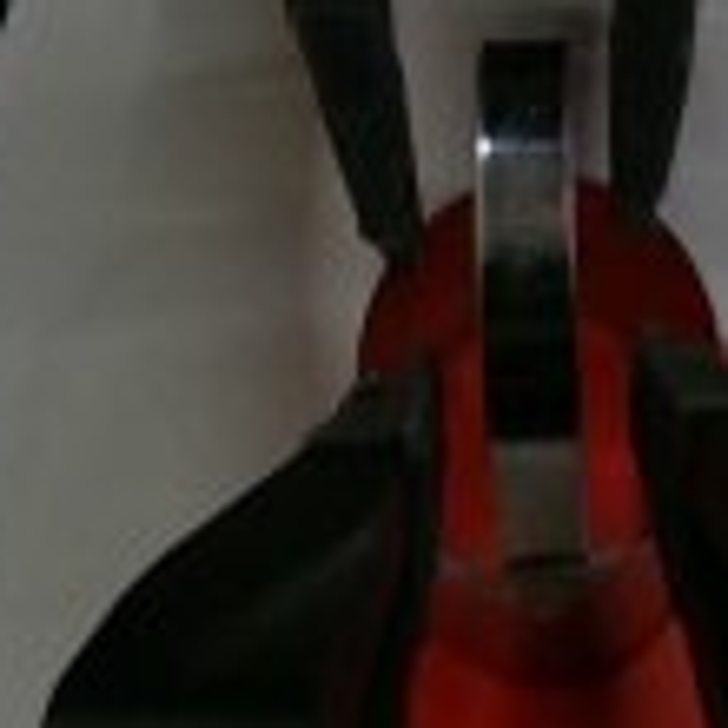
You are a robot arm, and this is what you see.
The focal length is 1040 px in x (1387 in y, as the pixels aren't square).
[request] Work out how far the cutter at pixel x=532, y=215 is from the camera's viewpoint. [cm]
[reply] 11.4
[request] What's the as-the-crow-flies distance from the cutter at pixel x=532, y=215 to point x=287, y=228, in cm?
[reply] 12.6
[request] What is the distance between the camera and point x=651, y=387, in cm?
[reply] 12.7
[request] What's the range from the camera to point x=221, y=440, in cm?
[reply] 21.6
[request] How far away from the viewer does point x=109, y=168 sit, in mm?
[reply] 252
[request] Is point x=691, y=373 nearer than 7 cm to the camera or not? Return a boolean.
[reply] False
